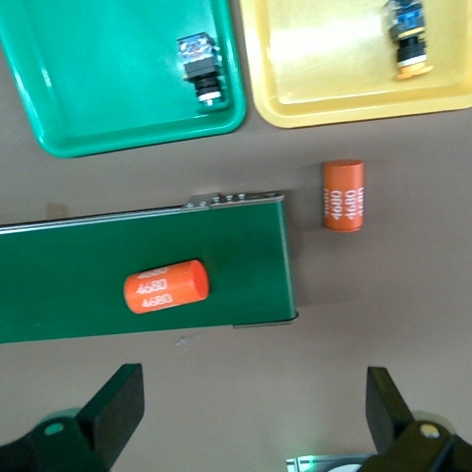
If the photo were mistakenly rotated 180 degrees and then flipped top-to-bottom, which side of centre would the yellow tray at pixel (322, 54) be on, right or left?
left
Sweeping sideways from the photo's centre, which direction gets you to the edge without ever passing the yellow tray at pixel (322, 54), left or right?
left
